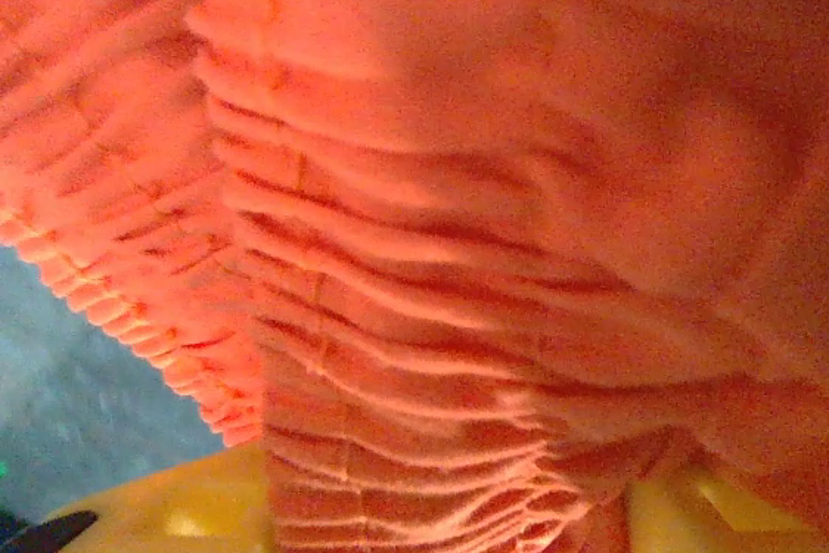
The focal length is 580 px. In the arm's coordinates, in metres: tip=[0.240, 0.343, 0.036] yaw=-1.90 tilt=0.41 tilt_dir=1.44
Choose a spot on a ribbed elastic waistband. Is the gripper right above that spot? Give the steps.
Ribbed elastic waistband: at (413, 370)
Where the gripper would land: (480, 449)
Gap right in the image ~ -0.001 m
Gap up in the image ~ 0.031 m
Image right, in the arm's axes = (cos(yaw), sin(yaw)) = (cos(-1.90), sin(-1.90)) = (-0.323, -0.946)
Image up, in the arm's axes = (-sin(yaw), cos(yaw)) = (0.946, -0.323)
Move = gap right * image right + gap up * image up = -0.001 * (-0.323, -0.946) + 0.031 * (0.946, -0.323) = (0.030, -0.009) m
Target = tip + move = (0.240, 0.343) + (0.030, -0.009) = (0.270, 0.334) m
Length of the move = sqrt(0.030**2 + (-0.009)**2) = 0.031 m
Lined up (within 0.02 m)? 0.031 >= 0.02, so no
